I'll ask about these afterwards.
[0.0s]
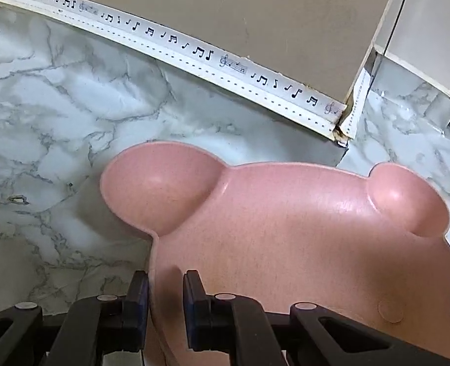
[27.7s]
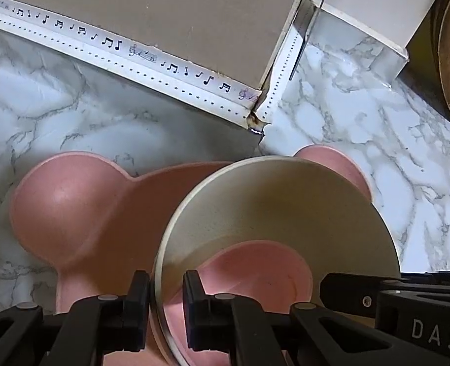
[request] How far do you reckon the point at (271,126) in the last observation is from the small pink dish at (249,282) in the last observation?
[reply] 21 centimetres
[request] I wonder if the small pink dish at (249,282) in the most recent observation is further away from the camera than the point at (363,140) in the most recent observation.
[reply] no
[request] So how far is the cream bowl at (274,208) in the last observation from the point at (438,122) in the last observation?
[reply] 40 centimetres
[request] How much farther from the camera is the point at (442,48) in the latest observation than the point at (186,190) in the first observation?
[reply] 17 centimetres
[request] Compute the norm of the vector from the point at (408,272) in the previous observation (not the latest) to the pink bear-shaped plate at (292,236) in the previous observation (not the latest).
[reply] 8 centimetres
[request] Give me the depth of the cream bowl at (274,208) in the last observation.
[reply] 18 centimetres
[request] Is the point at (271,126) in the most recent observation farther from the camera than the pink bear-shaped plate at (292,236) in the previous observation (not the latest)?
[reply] yes
